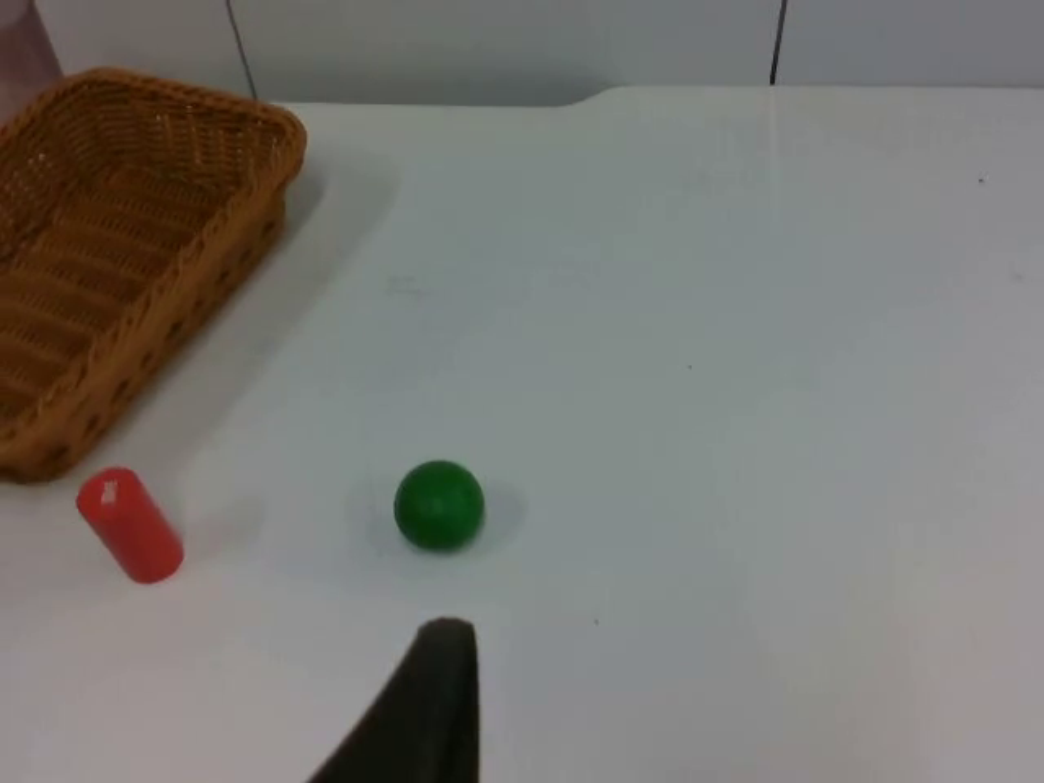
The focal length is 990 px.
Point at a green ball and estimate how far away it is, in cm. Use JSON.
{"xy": [441, 504], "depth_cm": 47.4}
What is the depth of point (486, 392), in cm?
56.7
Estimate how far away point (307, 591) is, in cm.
48.8
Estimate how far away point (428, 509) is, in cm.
47.4
